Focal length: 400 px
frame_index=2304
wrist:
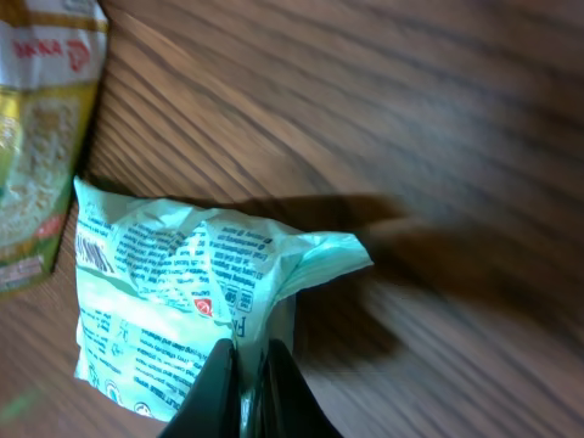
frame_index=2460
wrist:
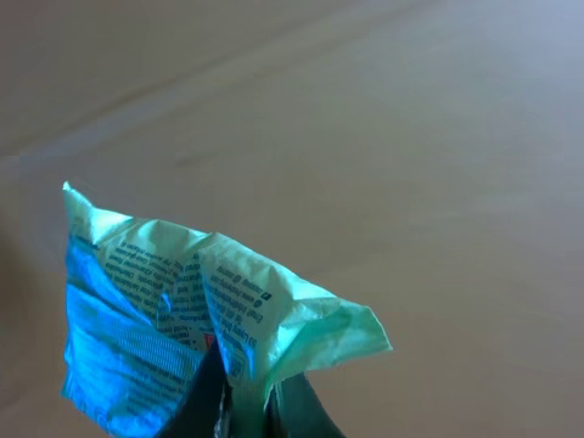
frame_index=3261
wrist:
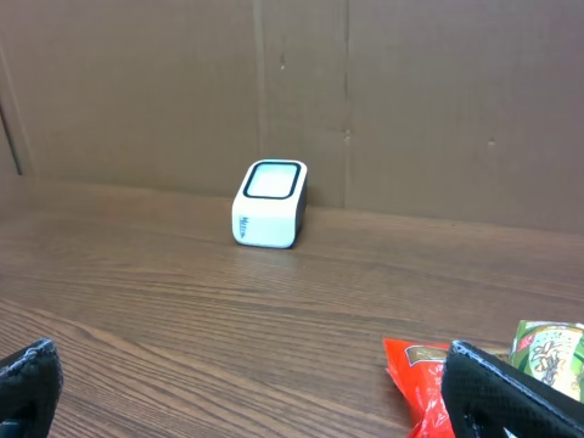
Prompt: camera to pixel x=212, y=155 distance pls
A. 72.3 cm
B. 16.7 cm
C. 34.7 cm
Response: A.

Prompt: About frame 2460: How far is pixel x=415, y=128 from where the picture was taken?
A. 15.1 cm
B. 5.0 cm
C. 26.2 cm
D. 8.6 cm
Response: C.

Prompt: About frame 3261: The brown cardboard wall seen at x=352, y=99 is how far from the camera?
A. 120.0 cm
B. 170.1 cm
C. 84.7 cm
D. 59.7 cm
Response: D.

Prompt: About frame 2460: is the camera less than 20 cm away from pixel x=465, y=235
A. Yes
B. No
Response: B.

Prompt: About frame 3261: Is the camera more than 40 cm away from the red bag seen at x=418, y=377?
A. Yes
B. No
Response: B.

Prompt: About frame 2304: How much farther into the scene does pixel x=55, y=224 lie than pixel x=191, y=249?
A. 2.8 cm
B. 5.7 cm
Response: B.

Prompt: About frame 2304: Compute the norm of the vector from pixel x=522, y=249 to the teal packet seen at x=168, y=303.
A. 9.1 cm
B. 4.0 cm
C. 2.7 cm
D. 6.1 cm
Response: A.

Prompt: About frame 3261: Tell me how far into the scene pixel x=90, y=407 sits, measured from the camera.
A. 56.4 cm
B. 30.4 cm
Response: B.

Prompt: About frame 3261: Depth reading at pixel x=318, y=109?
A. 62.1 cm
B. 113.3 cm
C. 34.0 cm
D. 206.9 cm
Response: A.

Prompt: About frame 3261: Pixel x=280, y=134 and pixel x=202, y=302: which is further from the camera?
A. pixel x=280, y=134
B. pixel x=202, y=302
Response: A.

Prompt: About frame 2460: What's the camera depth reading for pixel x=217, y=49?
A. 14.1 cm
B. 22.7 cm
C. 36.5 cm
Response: B.

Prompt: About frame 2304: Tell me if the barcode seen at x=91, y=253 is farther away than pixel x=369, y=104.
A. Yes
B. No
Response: A.

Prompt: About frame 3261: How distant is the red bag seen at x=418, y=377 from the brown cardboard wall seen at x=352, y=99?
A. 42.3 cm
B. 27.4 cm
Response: A.

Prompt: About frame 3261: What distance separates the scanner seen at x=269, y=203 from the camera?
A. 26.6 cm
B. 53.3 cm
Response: B.

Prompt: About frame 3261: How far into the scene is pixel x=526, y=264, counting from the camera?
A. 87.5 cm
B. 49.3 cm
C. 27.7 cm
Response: B.

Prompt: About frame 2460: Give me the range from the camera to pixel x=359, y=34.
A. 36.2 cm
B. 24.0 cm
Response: B.

